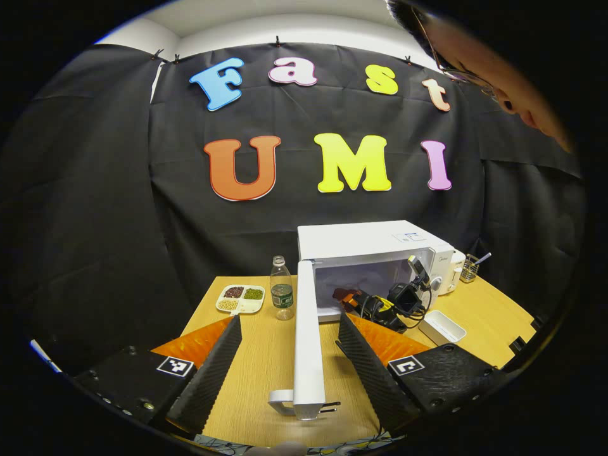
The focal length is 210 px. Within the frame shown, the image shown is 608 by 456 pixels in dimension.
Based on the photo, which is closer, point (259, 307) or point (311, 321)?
point (311, 321)

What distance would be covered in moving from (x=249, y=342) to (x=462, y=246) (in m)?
1.181

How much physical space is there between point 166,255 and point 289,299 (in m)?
0.567

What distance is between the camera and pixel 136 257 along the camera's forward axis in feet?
1.791

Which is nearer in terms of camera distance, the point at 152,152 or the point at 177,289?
the point at 152,152

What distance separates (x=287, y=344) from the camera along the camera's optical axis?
41.0cm

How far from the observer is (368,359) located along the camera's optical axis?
8.2 centimetres

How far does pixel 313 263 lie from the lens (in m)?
0.391

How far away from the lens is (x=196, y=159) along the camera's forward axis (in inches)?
26.24

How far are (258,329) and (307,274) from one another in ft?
0.894

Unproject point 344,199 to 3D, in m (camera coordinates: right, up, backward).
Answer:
(0.168, 0.131, -0.811)

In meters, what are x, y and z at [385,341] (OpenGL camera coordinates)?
(0.051, -0.078, -0.098)

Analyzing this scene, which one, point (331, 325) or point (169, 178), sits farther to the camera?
point (169, 178)

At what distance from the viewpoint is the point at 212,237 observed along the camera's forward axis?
737 millimetres

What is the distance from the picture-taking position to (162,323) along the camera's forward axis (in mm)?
611

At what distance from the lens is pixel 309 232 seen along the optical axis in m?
0.571

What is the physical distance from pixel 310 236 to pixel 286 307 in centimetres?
22.1
